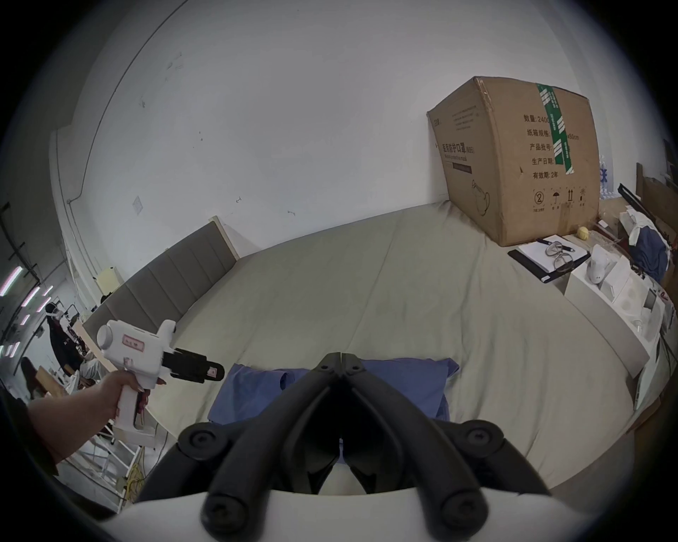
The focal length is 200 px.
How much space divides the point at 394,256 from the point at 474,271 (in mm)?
264

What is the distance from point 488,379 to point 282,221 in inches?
50.54

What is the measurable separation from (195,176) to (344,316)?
1.510m

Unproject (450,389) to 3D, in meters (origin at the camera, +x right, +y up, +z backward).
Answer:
(0.173, -0.184, -0.247)

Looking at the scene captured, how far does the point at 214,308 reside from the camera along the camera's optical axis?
2.631 feet

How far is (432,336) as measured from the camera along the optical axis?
0.345 meters

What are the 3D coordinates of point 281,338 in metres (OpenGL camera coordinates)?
(-0.148, -0.174, -0.488)

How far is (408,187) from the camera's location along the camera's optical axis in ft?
3.314

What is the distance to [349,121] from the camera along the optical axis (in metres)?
0.870

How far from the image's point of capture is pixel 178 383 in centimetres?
43.4

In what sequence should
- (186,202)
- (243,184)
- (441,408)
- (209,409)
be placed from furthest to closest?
(186,202) > (243,184) > (209,409) > (441,408)

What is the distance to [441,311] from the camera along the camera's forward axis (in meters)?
0.385

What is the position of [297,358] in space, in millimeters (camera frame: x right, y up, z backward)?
(-92, -193, -412)

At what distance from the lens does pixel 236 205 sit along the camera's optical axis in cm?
123.6

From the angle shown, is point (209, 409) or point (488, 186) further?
point (488, 186)

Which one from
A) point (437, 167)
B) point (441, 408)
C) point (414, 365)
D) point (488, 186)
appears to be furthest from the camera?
point (437, 167)

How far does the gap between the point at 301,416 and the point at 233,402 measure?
0.404 meters

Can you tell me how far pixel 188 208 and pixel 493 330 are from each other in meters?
1.922

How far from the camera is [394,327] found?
15.78 inches

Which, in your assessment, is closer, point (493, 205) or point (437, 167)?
point (493, 205)

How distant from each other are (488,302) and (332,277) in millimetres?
466

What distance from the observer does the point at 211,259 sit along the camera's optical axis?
1192mm

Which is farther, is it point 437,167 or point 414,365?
point 437,167
